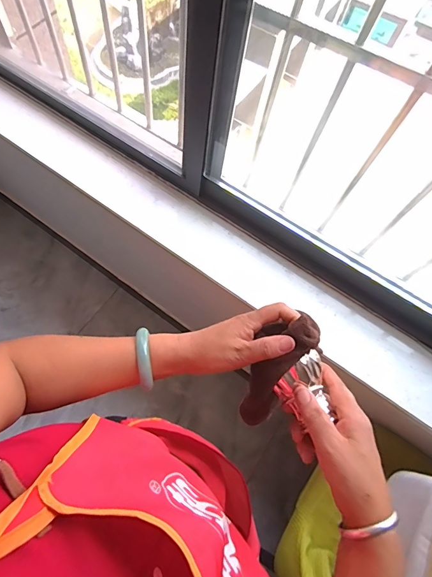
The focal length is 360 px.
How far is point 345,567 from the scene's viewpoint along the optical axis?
33.0cm

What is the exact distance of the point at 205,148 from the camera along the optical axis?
2.465 feet

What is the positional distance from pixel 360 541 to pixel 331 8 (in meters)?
0.678

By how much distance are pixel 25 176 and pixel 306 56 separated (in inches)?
61.32

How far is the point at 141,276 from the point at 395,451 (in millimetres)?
1018

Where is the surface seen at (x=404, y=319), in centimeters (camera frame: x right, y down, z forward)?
(44.6, 6.9, 92.3)

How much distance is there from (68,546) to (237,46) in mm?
660

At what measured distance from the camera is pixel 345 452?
0.338 m

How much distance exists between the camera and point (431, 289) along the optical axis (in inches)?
36.05

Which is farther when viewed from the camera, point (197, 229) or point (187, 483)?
point (197, 229)

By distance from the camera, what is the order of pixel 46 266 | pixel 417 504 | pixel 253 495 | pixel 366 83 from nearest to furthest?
pixel 366 83 → pixel 417 504 → pixel 253 495 → pixel 46 266

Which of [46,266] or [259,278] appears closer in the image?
[259,278]

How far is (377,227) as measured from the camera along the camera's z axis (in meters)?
0.858

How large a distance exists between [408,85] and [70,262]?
52.84 inches

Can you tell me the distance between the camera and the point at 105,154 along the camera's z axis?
3.104ft

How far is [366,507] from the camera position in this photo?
325mm

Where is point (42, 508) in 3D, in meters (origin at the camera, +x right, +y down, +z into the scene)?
(-0.097, 0.122, 0.200)

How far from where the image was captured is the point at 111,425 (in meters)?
0.316

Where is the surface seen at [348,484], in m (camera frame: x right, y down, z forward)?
(0.111, 0.166, 0.333)

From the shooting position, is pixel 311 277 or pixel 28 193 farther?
pixel 28 193

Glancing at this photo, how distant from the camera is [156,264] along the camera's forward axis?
1.397 m

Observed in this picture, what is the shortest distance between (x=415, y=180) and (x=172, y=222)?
0.522 m

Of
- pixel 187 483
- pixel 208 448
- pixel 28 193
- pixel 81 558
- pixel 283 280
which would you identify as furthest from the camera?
pixel 28 193
